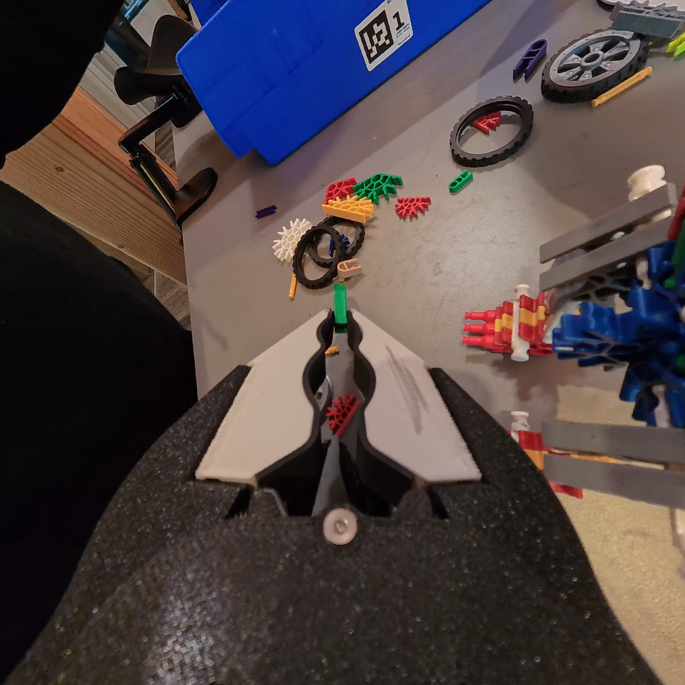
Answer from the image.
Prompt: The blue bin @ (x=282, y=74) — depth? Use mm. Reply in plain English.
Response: About 225 mm from the camera.

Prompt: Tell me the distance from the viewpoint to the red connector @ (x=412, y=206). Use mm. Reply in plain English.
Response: The red connector @ (x=412, y=206) sits about 186 mm away.

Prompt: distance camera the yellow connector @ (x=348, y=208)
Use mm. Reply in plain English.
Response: That's 198 mm.

